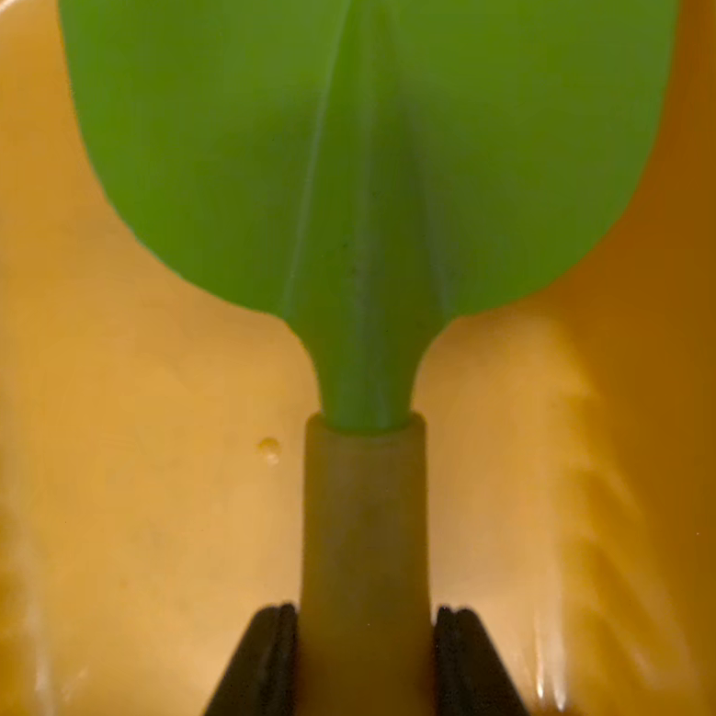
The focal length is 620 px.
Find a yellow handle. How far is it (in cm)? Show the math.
Pixel: (366, 697)
Edge pixels: (298, 634), (431, 633)
Size in the image = √((431 − 298)² + (634 − 633)²) = 133 px
Physical size ≈ 1.7 cm
Distance = focal length × physical size / size in the image = 620 × 1.7 / 133 = 7.9 cm
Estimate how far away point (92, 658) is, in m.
0.16
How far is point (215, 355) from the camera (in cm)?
14.9
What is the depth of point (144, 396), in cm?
15.2
